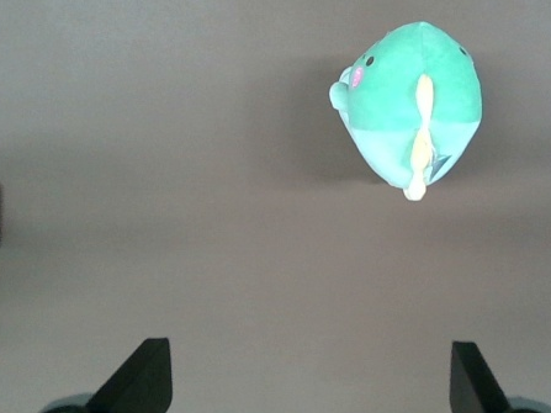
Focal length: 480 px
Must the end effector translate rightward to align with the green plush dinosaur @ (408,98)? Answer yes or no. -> Yes
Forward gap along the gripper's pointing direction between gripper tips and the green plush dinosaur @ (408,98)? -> 18.2 cm
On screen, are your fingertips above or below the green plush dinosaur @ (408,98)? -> Below
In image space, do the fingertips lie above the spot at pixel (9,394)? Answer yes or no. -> Yes
